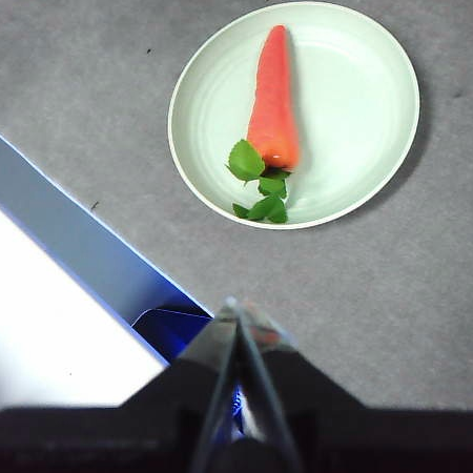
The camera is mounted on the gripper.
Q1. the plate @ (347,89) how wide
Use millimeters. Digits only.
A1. 198

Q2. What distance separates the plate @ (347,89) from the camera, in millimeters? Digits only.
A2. 394

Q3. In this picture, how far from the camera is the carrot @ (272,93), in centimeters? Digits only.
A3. 37.3

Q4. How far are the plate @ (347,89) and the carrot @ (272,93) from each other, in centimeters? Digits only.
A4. 6.7

